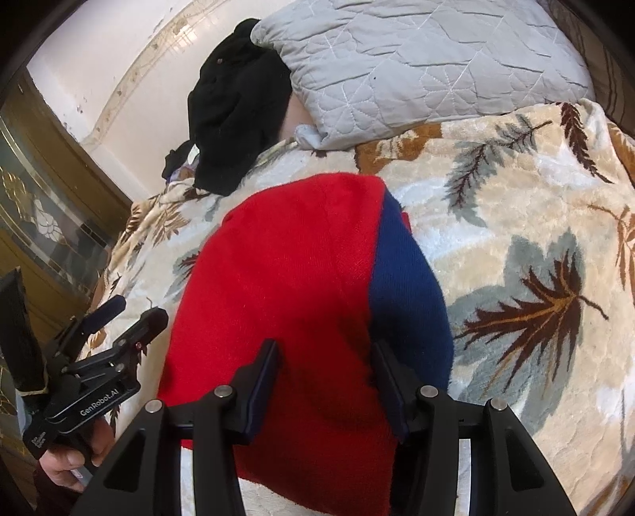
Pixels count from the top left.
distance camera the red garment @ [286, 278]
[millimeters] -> 140
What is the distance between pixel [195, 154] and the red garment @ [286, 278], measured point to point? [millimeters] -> 669
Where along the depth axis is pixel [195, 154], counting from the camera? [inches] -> 22.7
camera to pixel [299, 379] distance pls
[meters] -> 0.112
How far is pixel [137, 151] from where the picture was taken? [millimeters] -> 794
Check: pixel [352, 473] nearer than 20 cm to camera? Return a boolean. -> True
